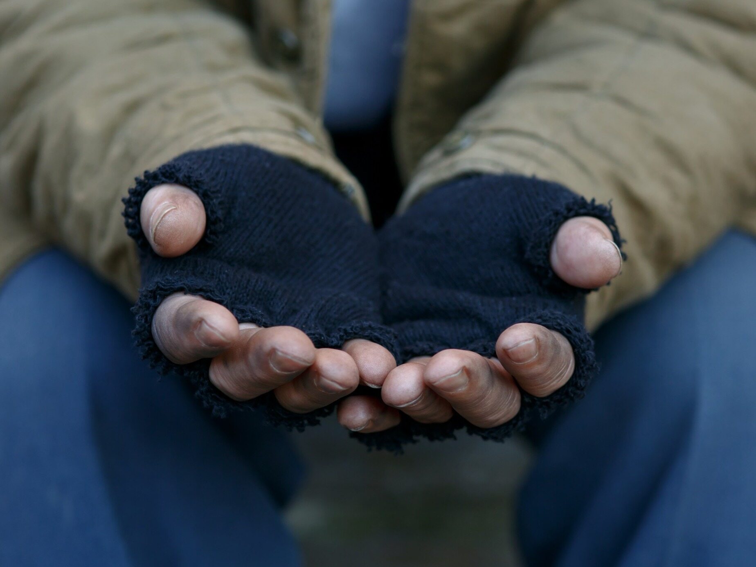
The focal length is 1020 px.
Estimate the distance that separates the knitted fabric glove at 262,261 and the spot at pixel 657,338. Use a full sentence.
Between the knitted fabric glove at 262,261 and the spot at pixel 657,338, the distance is 7.2 inches.

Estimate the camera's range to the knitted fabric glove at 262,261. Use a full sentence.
The camera sees the knitted fabric glove at 262,261 at a depth of 14.2 inches.

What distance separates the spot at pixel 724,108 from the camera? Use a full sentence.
Along the camera's viewing axis, the spot at pixel 724,108 is 17.2 inches out.

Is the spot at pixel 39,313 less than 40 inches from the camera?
yes

